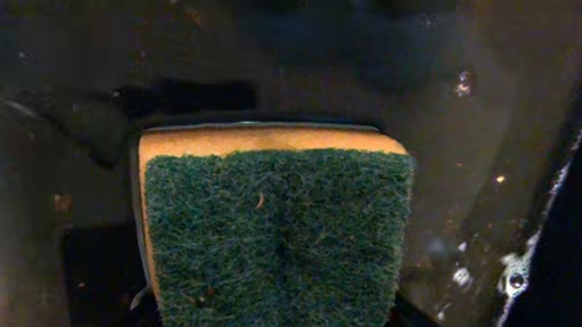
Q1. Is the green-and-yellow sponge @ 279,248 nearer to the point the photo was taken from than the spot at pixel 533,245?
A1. Yes.

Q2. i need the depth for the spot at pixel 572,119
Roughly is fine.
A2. ~122 mm.

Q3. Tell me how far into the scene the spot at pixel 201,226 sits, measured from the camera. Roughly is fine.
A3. ~68 mm.

